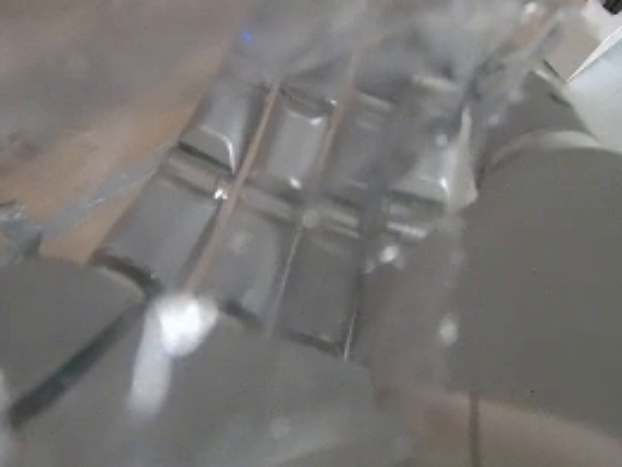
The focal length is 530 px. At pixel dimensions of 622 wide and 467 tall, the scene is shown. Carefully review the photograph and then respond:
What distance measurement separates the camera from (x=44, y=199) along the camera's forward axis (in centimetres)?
20.1

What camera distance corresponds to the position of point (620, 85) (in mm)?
584

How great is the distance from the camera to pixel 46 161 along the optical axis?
18.2 cm

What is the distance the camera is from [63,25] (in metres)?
0.137

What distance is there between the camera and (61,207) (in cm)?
20.9

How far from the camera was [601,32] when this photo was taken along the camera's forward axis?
1.762 ft
